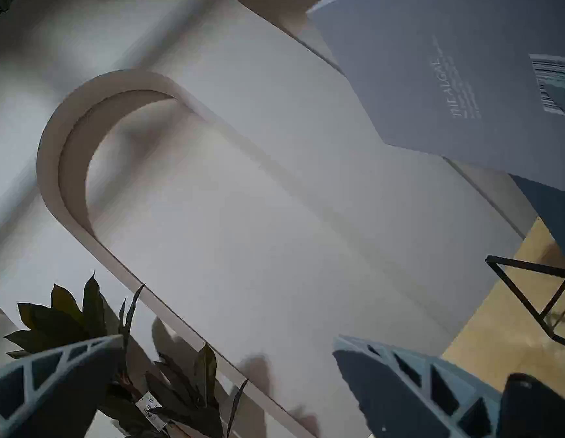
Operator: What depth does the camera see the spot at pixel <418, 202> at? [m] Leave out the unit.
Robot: 1.38
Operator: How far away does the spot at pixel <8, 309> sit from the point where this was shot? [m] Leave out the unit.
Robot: 1.11
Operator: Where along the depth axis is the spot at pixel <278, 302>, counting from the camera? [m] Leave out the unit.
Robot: 1.43
